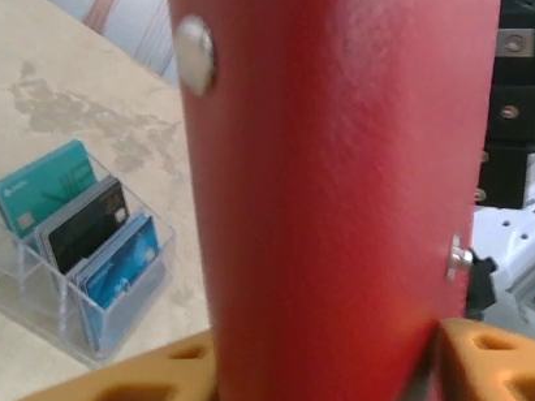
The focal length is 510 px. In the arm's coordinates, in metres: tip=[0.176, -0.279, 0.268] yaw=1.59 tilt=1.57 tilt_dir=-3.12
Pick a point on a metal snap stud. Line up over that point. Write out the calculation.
Metal snap stud: at (193, 54)
Where the gripper would land: (337, 343)
Offset right in the image: about -0.045 m
Offset up in the image: about -0.016 m, ignoring height (the point only appears above the landing spot because of the viewpoint)
Image right, in the arm's axes = (cos(yaw), sin(yaw)) = (cos(1.59), sin(1.59)) = (-0.019, 1.000)
Image up, in the arm's axes = (-sin(yaw), cos(yaw)) = (-1.000, -0.019)
Move = offset right * image right + offset up * image up = -0.045 * (-0.019, 1.000) + (-0.016) * (-1.000, -0.019) = (0.017, -0.045) m
Goal = tip + move = (0.176, -0.279) + (0.017, -0.045) = (0.193, -0.324) m
Distance to move = sqrt(0.017^2 + (-0.045)^2) = 0.048 m
Lined up already (within 0.02 m)? 0.048 >= 0.02, so no
